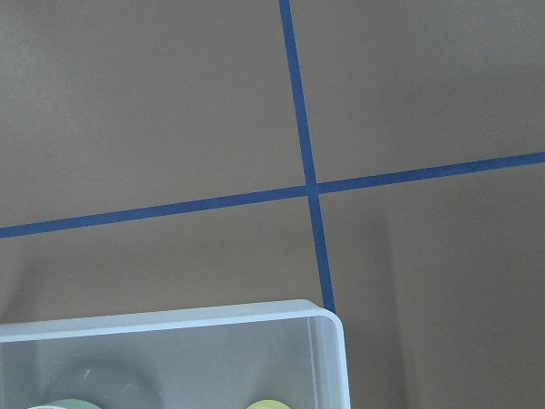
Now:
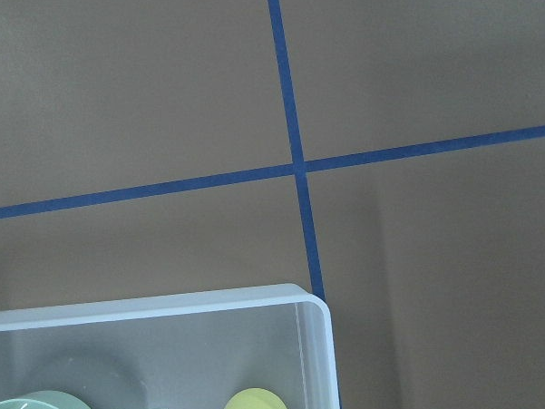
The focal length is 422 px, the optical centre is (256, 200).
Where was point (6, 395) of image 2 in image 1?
[30, 403]
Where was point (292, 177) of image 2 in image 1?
[305, 198]
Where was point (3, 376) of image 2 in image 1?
[27, 385]
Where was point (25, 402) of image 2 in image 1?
[52, 408]
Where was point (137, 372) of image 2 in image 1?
[155, 382]
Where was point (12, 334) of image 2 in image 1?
[35, 343]
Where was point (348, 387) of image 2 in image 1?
[358, 401]
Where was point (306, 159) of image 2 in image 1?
[318, 181]
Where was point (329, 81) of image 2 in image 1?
[340, 108]
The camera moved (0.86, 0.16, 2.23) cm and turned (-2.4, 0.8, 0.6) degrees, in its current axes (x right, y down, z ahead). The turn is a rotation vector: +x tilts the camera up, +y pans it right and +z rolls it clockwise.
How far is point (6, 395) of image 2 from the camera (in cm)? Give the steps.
Same point in image 1: (30, 403)
Lens distortion: small
Corrected for the turn = (30, 403) rotated by (2.4, -0.8, -0.6) degrees = (29, 385)
Disparity in x = 29 - 6 = 23 px
Pixels from centre = 29 - 256 = -227 px
Depth = (focal length * move right - pixels from centre * move ahead) / disparity = (422 * 0.86 - (-227) * 2.23) / 23 = (362.92 - (-506.21)) / 23 = 869.13 / 23 = 37.8 cm
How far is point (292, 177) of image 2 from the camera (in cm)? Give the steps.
Same point in image 1: (305, 198)
Lens distortion: small
Corrected for the turn = (305, 198) rotated by (2.4, -0.8, -0.6) degrees = (299, 180)
Disparity in x = 299 - 292 = 7 px, too small to triangulate
Depth by eye: about 37.5 cm
